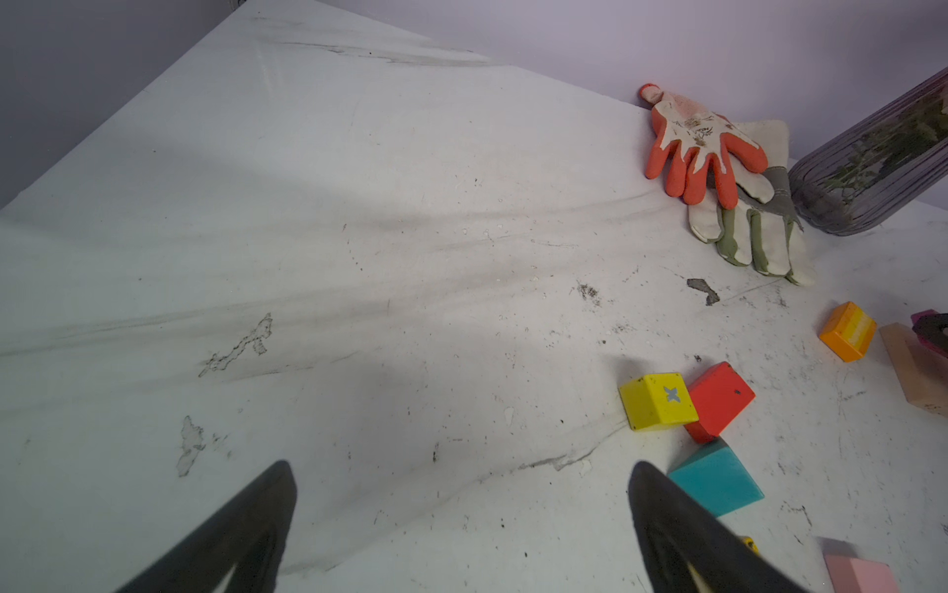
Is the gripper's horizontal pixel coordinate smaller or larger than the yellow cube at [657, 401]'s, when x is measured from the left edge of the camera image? smaller
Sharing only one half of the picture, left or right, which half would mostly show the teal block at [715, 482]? right
